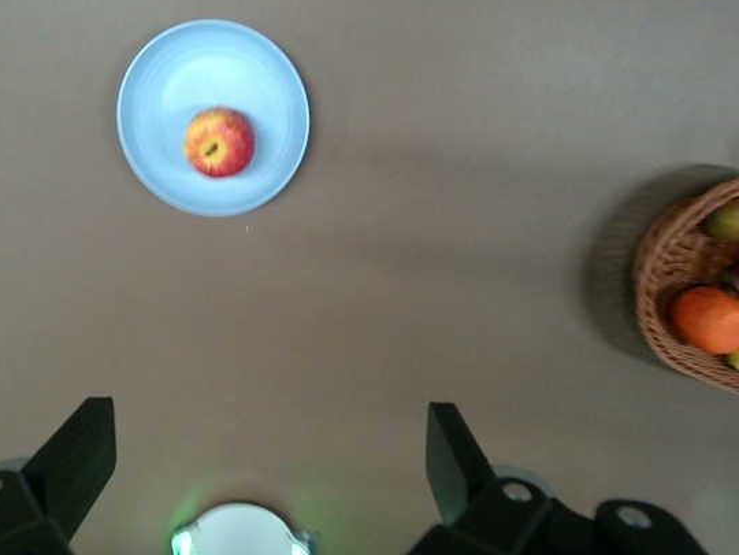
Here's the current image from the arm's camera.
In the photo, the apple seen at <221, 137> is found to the left of the gripper.
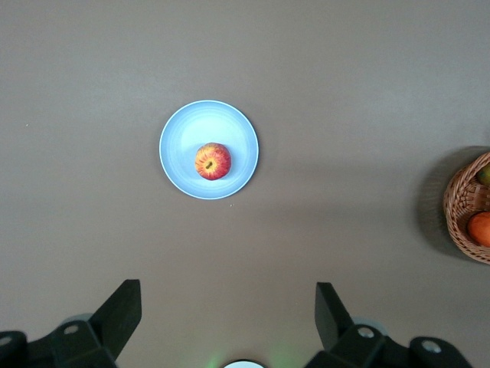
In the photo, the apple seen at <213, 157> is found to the left of the gripper.
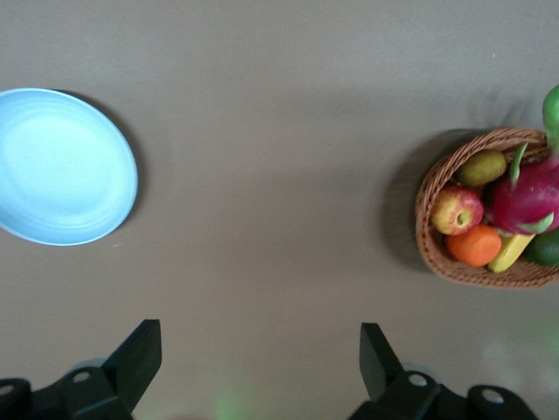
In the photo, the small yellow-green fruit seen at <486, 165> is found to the right of the gripper.
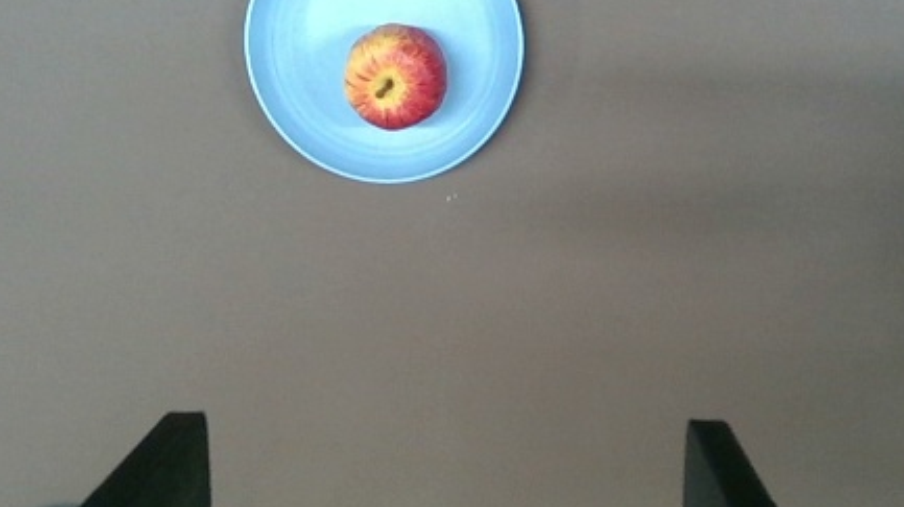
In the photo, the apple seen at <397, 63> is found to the left of the gripper.
